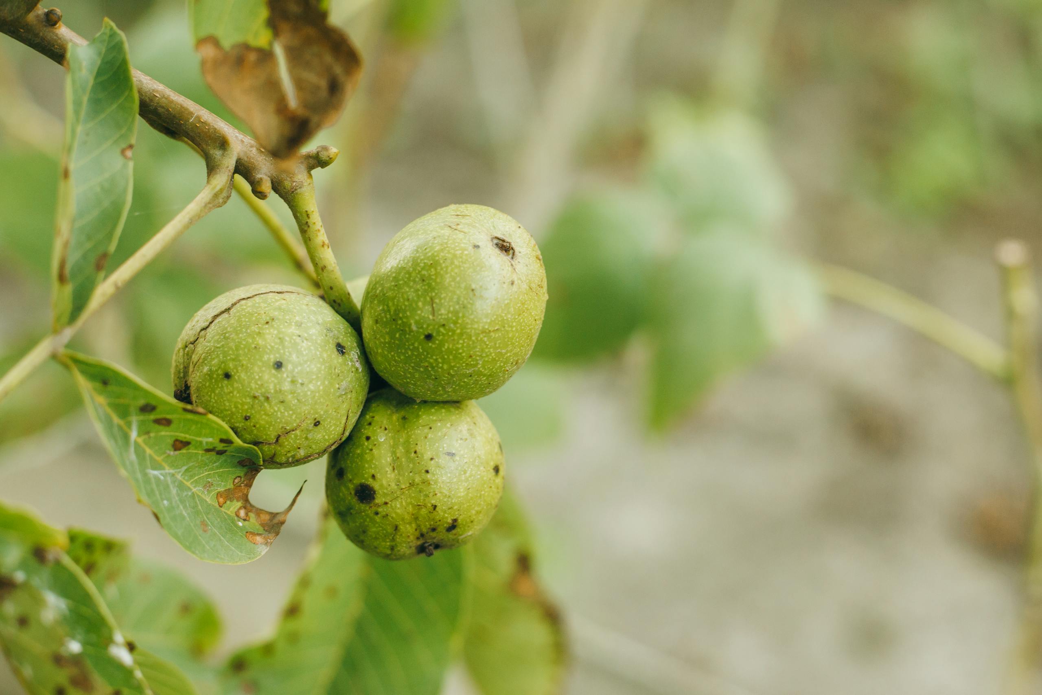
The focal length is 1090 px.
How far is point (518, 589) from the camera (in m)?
0.394
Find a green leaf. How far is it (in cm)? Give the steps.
Location: (94, 168)
Edge pixels: (71, 322), (110, 22)
Apparent size = sqrt((110 - 71)^2 + (322 - 22)^2) = 303 px
Physical size: about 6.6 cm
Distance = focal length * physical size / apparent size = 1090 * 6.6 / 303 = 23.7 cm
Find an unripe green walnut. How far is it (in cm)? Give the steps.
Location: (273, 370)
Edge pixels: (190, 322), (356, 418)
Apparent size = sqrt((356 - 190)^2 + (418 - 322)^2) = 192 px
Physical size: about 4.6 cm
Distance = focal length * physical size / apparent size = 1090 * 4.6 / 192 = 26.1 cm
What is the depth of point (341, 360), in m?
0.269
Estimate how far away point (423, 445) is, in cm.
27.0
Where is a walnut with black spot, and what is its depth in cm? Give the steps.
Location: (453, 303)
Edge pixels: (401, 391), (508, 216)
Apparent size = sqrt((508 - 401)^2 + (391 - 216)^2) = 205 px
Physical size: about 5.0 cm
Distance = focal length * physical size / apparent size = 1090 * 5.0 / 205 = 26.6 cm
